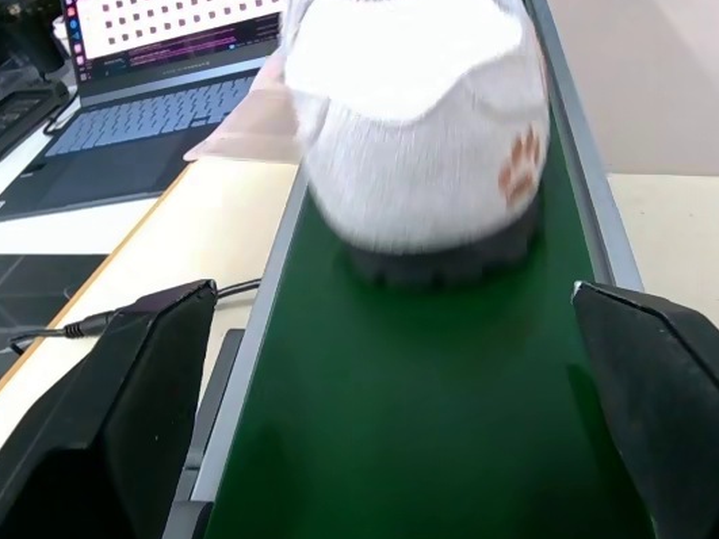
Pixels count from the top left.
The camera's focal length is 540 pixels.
**depth check: point <428, 412> beyond point <156, 20>?**
no

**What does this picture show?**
It shows a gripper's view of a fuzzy white object with a brown paw print on a green conveyor belt, with an open laptop on a table nearby.

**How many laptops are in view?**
There is one laptop in view.

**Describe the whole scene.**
A fuzzy white object with a brown paw print sits on a green conveyor belt with grey metal sides, between two black gripper fingers. To the left, an open laptop with a lit screen rests on a table, and a black cable runs toward the conveyor. The wall on the right is pale.

**What's the camera depth reading for the belt at <433, 408>? Use a full sentence.**
As far as I can tell, the belt at <433, 408> is 11.2 cm from the camera.

